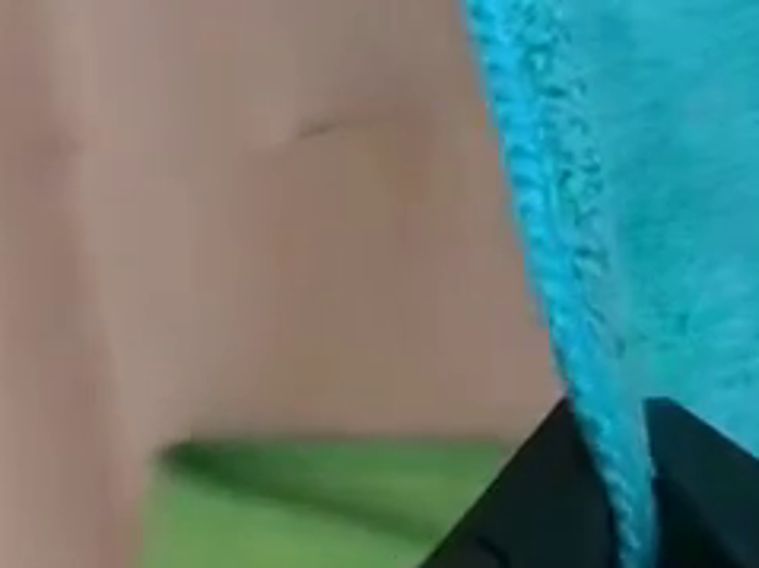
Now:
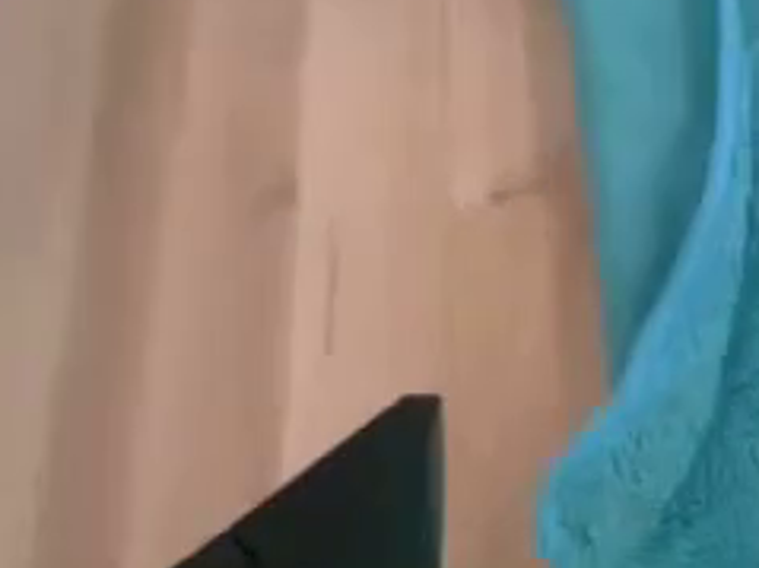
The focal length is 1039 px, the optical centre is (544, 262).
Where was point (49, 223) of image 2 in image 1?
out of view
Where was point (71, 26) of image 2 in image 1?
out of view
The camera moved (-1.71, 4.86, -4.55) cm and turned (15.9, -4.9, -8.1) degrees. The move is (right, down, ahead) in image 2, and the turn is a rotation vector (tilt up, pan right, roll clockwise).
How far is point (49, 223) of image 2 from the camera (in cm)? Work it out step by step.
In image 1: out of view, so can't triangulate
Depth: about 31.5 cm
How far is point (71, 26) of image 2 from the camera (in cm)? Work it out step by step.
In image 1: out of view, so can't triangulate
Depth: about 35.6 cm
